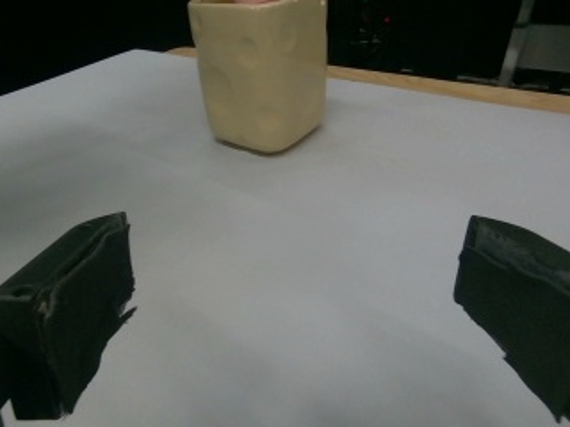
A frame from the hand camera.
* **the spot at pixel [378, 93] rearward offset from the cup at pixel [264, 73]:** 13.9 cm
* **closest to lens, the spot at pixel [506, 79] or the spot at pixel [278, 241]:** The spot at pixel [278, 241]
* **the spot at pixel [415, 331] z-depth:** 17.9 cm
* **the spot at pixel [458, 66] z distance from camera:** 155.3 cm
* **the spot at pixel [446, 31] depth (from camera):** 155.9 cm
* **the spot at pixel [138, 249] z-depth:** 23.1 cm
